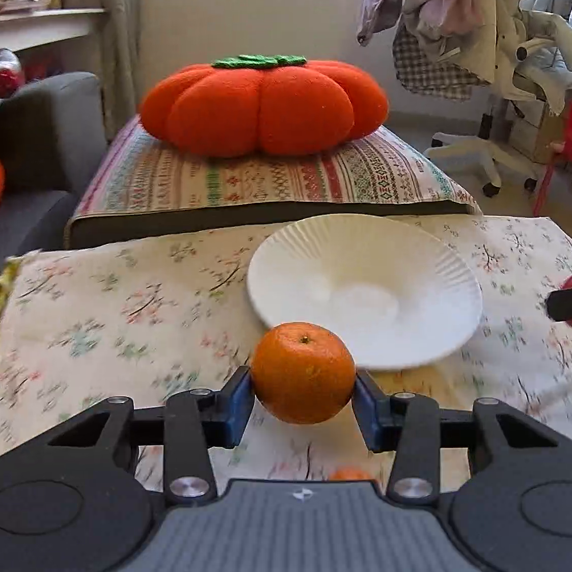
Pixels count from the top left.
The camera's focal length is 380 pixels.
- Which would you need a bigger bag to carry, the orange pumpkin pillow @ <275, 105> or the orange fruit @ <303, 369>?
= the orange pumpkin pillow
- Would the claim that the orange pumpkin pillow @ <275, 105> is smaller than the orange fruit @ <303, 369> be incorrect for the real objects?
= yes
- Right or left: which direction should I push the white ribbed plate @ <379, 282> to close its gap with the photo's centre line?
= left
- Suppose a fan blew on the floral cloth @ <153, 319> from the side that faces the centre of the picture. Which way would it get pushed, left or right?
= left
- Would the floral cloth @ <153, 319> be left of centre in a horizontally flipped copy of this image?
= no
